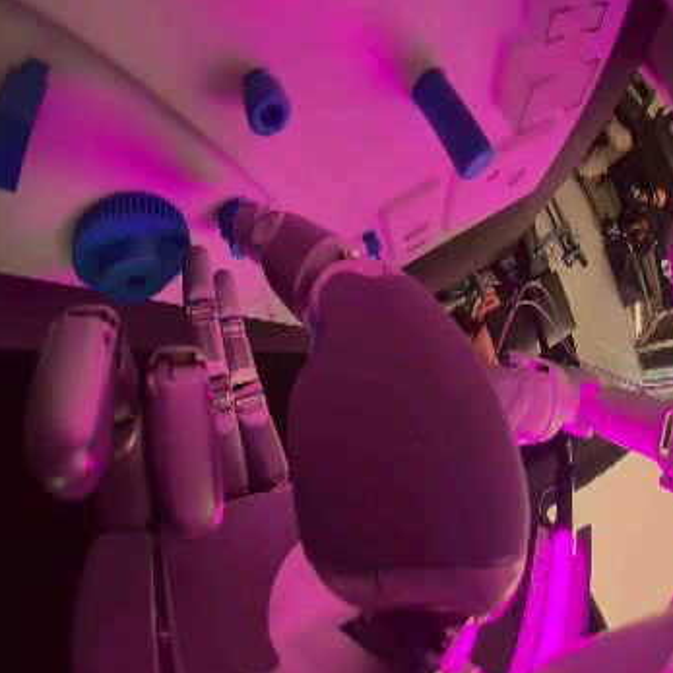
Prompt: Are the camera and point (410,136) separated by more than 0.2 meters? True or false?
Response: False

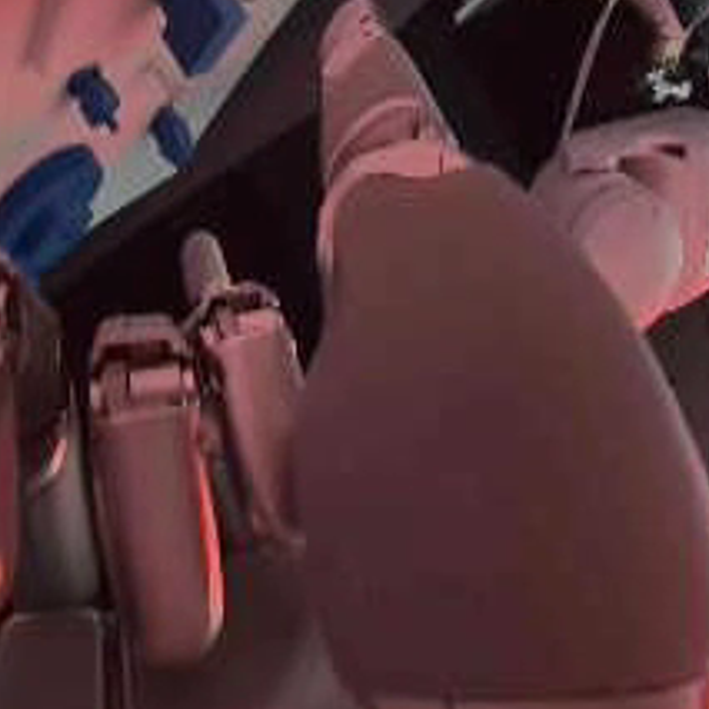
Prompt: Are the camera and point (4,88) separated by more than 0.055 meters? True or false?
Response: True

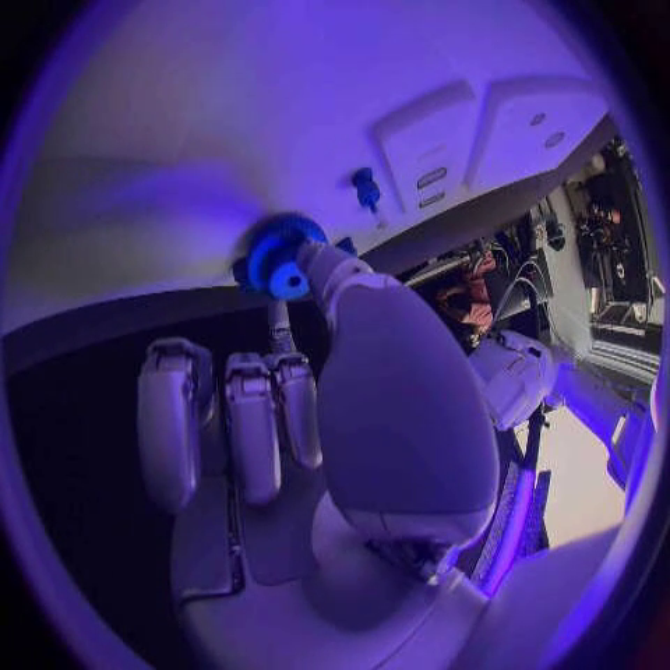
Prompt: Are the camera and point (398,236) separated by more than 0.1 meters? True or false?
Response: True

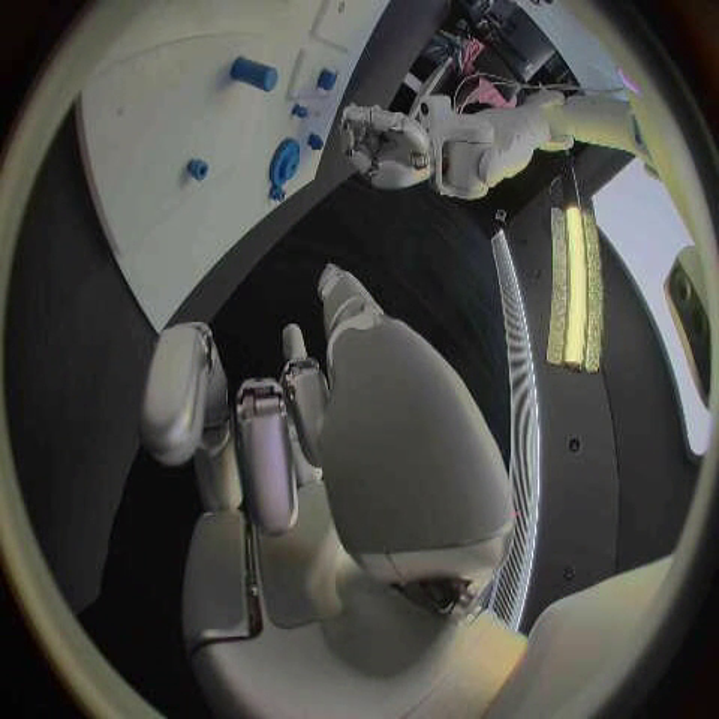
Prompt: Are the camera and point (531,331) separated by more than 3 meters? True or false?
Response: False

